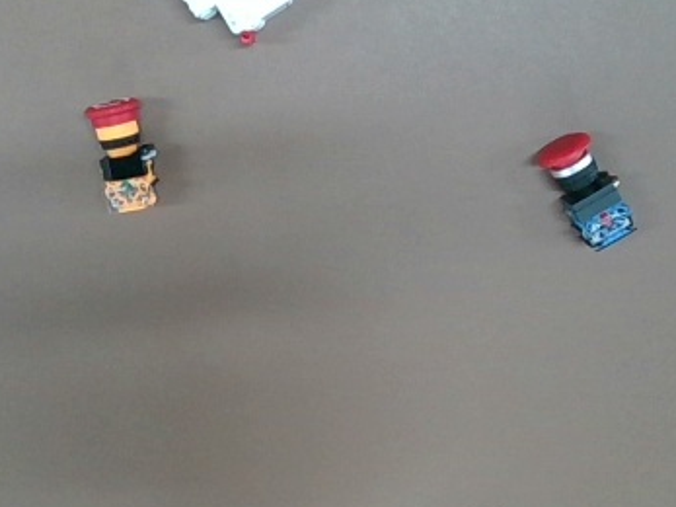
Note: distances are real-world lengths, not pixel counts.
1. What's the length of the vector from pixel (316,45) to pixel (491,350)?
Approximately 26.3 cm
2. How much distance lies between pixel (458,342) and pixel (468,494), point to point?
Approximately 13.3 cm
3. Relative to the camera, is pixel (468,494) farther off than pixel (316,45)?
Yes
4. Along the viewing direction, how far away is pixel (458,342)?
Approximately 58.5 cm
5. Tell me the distance between pixel (525,248) and pixel (591,137).
Approximately 9.1 cm
